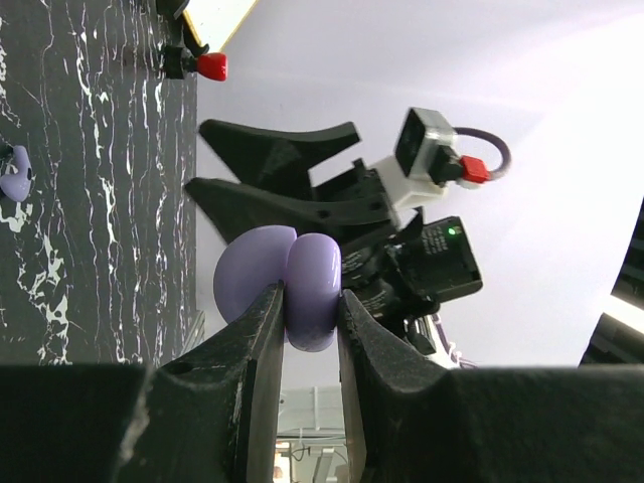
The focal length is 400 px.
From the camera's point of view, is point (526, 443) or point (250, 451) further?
point (250, 451)

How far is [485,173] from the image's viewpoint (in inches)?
10.42

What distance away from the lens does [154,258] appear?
508 mm

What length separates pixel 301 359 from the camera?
0.886 m

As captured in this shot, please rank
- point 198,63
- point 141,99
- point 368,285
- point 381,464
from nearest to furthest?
point 381,464 → point 368,285 → point 141,99 → point 198,63

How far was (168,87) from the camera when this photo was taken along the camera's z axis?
52.5 centimetres

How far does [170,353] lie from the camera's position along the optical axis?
61.5 cm

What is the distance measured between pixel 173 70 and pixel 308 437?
82.4cm

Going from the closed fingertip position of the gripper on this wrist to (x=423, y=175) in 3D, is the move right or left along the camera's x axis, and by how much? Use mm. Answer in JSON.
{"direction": "right", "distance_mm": 78}

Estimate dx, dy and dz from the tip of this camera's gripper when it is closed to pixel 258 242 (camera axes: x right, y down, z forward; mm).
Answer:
(-20, -20, 4)

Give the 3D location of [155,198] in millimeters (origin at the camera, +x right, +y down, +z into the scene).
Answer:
(-200, -57, 495)

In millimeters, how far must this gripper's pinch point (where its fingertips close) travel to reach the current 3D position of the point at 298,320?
15

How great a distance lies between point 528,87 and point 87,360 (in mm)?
869

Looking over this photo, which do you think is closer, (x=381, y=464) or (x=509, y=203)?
(x=381, y=464)

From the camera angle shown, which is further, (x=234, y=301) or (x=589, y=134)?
(x=589, y=134)

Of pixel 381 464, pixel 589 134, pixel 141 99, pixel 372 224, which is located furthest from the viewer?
pixel 589 134

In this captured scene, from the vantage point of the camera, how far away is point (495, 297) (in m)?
0.887

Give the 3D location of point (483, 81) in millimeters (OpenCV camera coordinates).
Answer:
(333, -322, 772)

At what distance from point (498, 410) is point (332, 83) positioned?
0.794m

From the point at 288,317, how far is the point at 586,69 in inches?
36.45

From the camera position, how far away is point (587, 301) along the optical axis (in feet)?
2.970

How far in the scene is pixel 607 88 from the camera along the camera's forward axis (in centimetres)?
79.1

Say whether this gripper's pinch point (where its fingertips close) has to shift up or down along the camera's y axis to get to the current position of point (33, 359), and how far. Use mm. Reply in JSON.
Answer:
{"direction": "down", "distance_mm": 56}

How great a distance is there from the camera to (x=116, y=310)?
0.388 m

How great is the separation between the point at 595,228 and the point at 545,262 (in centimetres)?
12.7

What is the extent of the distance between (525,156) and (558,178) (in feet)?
0.301

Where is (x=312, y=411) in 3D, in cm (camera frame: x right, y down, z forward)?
(-0.3, 25.4, 59.8)
